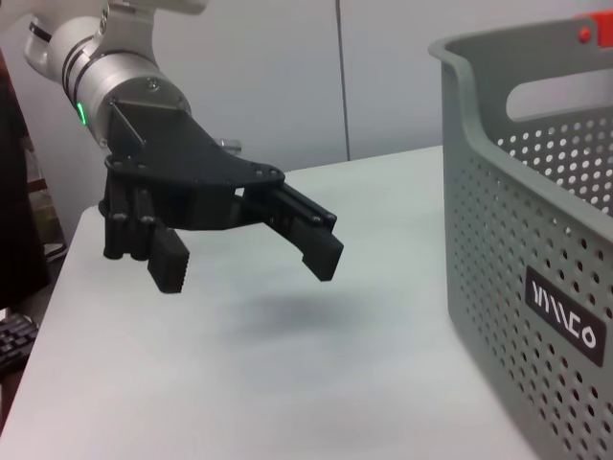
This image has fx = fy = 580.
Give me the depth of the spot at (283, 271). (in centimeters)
~51.6cm.
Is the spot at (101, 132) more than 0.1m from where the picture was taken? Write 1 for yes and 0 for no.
1
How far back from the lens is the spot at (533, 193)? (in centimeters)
~24.7cm.
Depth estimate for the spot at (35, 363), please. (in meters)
~0.440m.
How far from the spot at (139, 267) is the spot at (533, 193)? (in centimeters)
~40.5cm.
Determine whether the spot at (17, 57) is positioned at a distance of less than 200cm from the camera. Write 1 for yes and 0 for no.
1
